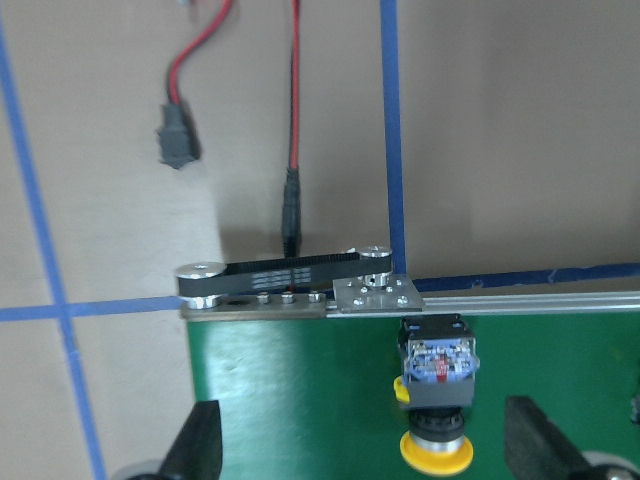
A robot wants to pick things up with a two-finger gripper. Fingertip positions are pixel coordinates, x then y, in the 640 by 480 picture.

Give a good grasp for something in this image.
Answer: [[144, 141], [208, 127]]

